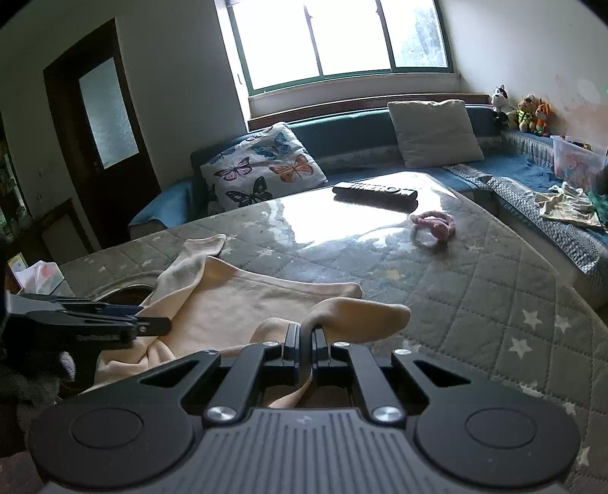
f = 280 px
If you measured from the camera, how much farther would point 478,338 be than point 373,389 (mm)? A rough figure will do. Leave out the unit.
136

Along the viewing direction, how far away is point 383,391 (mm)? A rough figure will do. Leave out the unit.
65

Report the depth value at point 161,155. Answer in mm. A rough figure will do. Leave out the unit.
1779

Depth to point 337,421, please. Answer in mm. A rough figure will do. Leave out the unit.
53

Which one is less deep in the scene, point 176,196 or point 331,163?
point 176,196

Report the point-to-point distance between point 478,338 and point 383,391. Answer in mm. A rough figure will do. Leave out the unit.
191

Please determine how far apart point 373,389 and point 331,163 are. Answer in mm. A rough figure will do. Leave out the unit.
1774

